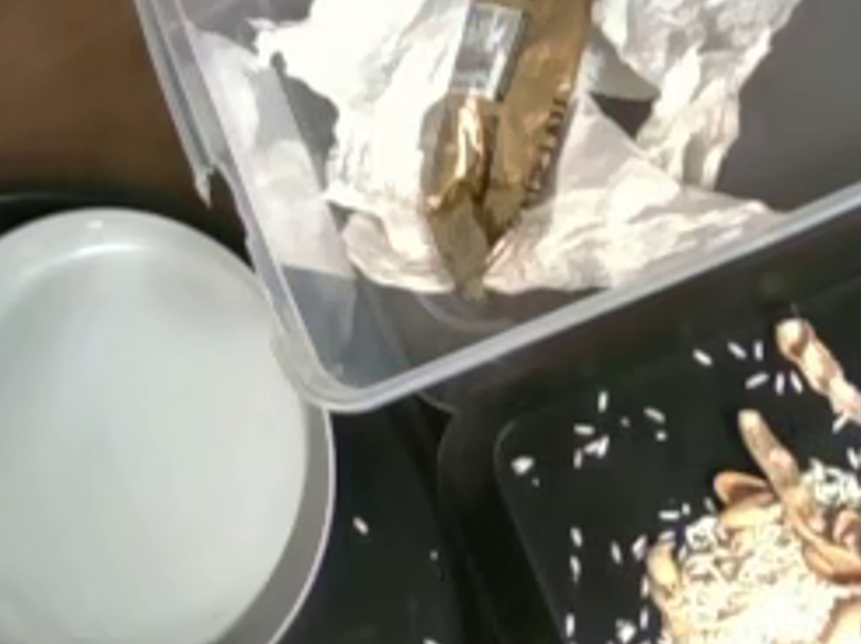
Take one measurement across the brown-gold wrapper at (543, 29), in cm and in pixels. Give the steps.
True size: about 3.9 cm
Edge pixels: (475, 4), (587, 46)
Size in pixels = sqrt((587 - 475)^2 + (46 - 4)^2) = 120 px
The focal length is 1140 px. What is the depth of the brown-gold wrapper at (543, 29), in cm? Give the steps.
Distance = focal length * true size / size in pixels = 1140 * 3.9 / 120 = 37.0 cm
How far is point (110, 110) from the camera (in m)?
0.444
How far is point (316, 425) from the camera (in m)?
0.404
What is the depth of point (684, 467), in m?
0.377
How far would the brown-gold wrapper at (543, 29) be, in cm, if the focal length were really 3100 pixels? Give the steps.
Distance = focal length * true size / size in pixels = 3100 * 3.9 / 120 = 100.8 cm
